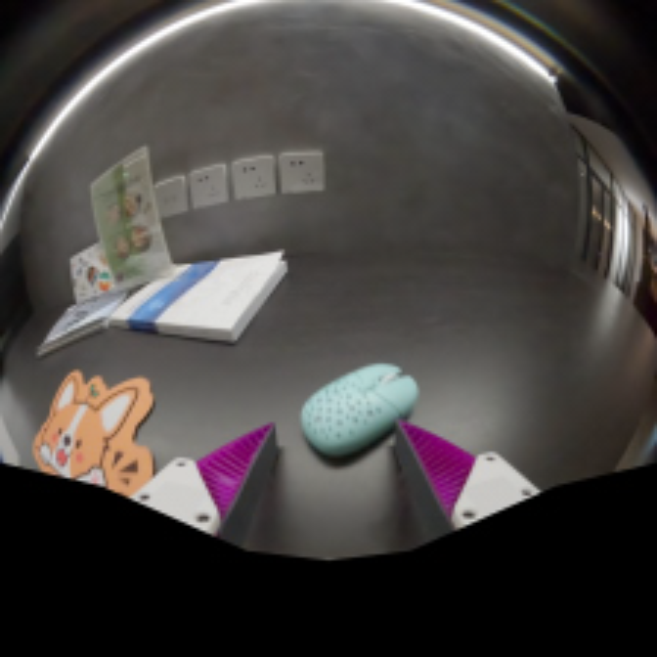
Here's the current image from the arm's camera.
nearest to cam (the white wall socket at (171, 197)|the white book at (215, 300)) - The white book.
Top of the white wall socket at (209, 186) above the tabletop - 23.0cm.
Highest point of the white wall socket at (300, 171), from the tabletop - 23.3cm.
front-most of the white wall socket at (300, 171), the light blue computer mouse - The light blue computer mouse.
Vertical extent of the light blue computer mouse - 3.6cm.
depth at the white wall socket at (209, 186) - 44.9cm.
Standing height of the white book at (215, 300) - 3.7cm.
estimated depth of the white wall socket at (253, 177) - 45.3cm.
